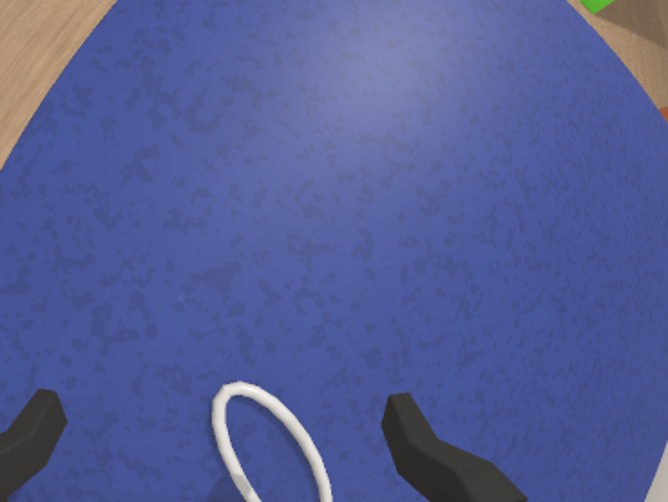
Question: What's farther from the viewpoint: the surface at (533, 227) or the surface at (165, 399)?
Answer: The surface at (533, 227)

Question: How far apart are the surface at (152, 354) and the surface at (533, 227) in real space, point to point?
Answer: Approx. 9.1 inches

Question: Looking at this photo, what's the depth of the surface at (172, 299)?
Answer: Approx. 6.2 inches

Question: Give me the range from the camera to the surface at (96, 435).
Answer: Approx. 5.4 inches

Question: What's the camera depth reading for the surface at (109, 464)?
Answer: Approx. 5.5 inches

